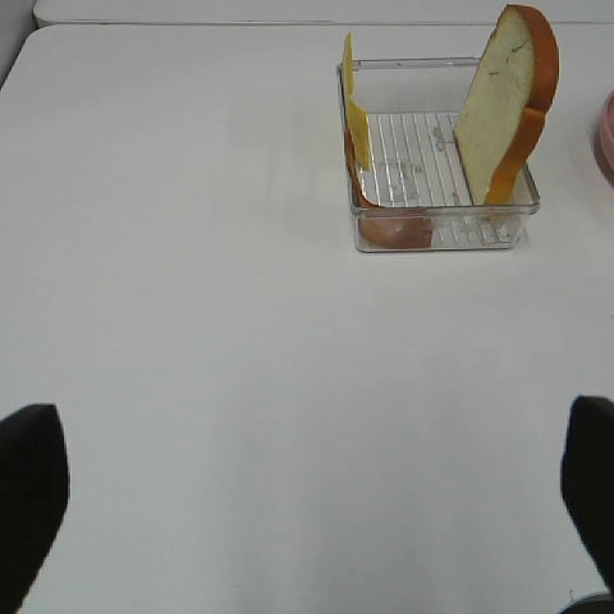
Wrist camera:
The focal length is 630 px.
[request] Are my finger tips less than 0.57 m off from the bread near (500, 124)?
A. No
B. Yes
[reply] B
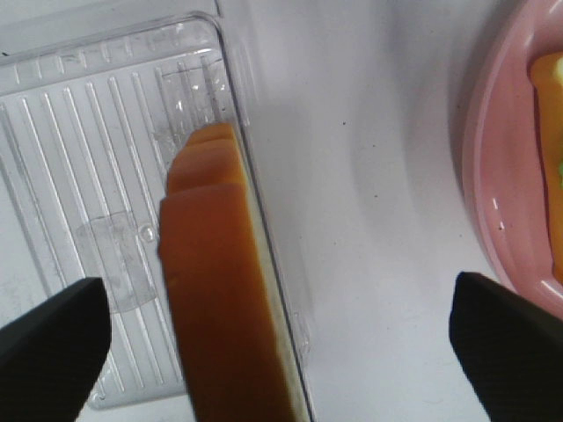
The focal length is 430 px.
[request] Are my finger tips less than 0.08 m off from the plate near (503, 178)?
A. Yes
B. No
[reply] B
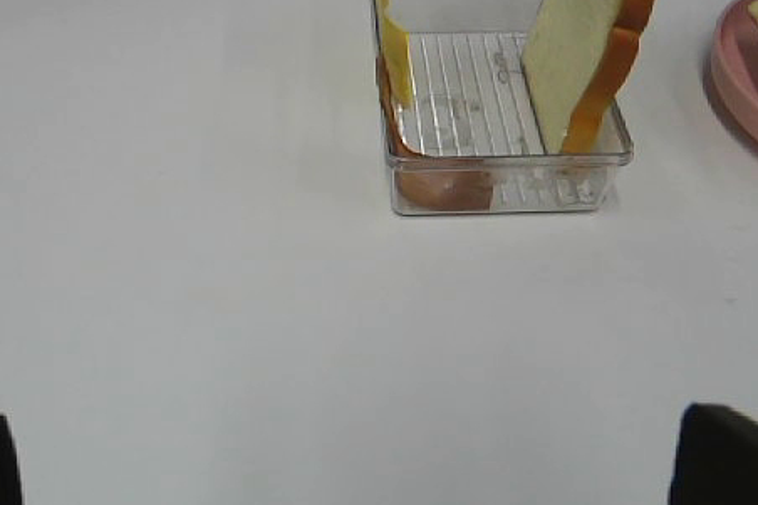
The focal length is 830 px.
[request] Are my finger tips less than 0.8 m off from the bread near (581, 47)?
A. Yes
B. No
[reply] A
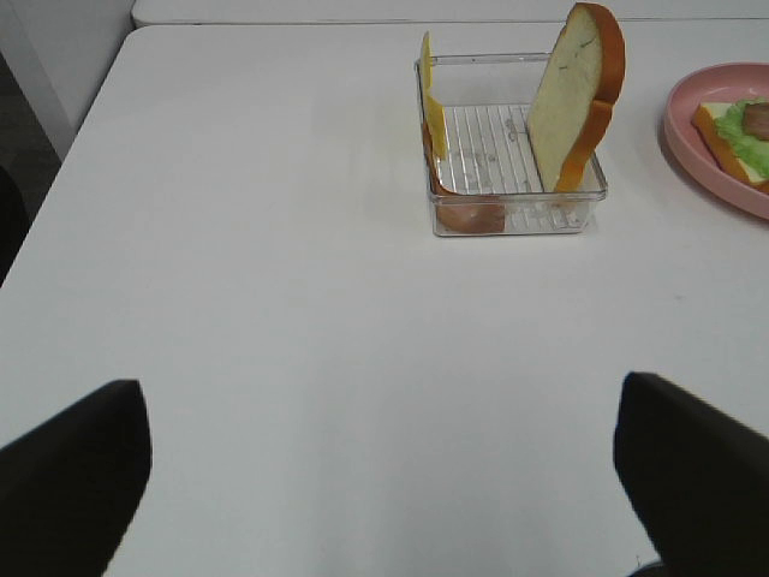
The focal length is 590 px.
[request] Are my finger tips less than 0.6 m off from the bread near (570, 114)?
A. Yes
B. No
[reply] A
